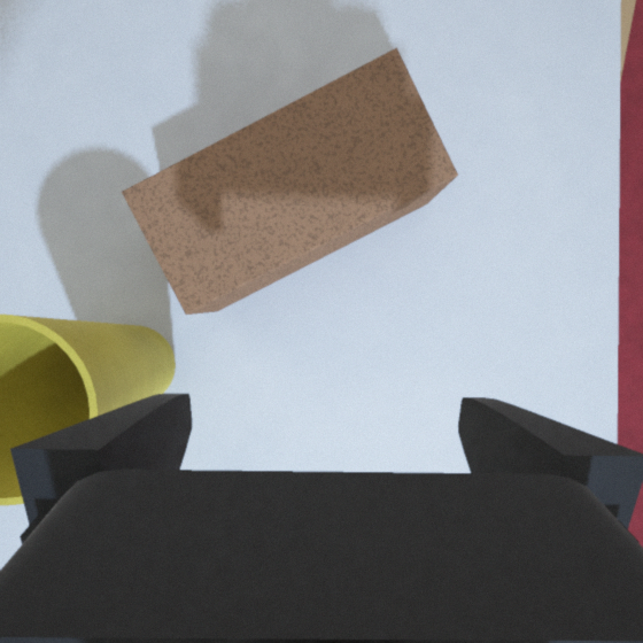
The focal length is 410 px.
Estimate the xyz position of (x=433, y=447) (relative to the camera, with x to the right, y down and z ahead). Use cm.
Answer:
(7.4, 8.3, 26.9)

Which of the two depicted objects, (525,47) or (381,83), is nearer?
(381,83)

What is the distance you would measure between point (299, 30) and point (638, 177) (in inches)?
49.54

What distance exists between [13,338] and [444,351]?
0.236 m

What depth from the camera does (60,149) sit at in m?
0.260

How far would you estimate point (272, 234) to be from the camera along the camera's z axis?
200 millimetres

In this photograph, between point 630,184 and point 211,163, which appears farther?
point 630,184

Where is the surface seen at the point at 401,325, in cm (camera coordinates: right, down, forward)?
(5.2, 0.3, 26.5)

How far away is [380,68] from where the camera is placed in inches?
7.71

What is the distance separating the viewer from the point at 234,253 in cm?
20.1

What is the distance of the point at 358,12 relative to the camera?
255 mm

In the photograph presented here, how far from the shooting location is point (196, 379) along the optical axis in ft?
0.876

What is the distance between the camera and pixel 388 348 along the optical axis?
0.266m

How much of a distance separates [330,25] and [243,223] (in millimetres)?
155

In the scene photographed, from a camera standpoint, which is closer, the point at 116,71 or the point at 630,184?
the point at 116,71

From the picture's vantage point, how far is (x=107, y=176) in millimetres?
261

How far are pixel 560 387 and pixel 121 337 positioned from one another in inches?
10.55
